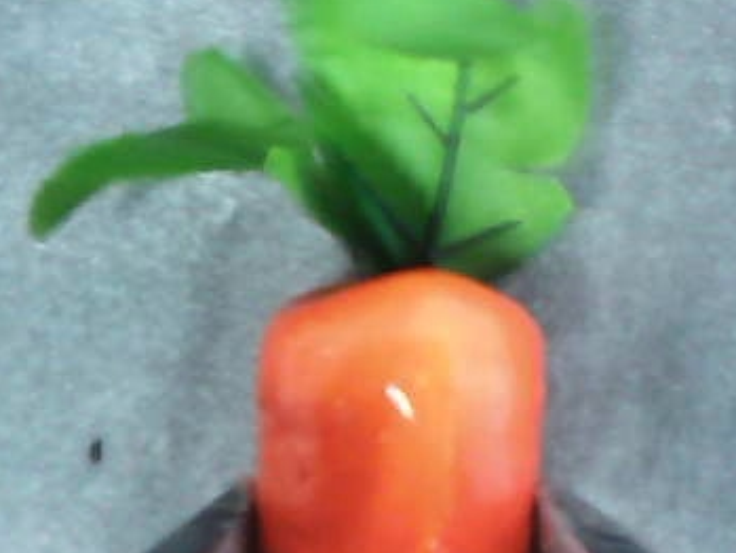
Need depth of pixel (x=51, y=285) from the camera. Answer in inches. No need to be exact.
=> 6
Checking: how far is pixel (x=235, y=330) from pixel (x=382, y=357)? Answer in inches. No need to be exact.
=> 2
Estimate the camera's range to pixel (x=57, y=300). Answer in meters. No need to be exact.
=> 0.16
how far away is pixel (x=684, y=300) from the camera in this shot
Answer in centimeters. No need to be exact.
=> 15
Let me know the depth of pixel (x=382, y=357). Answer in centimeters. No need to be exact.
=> 11
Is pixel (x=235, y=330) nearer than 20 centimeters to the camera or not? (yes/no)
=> Yes
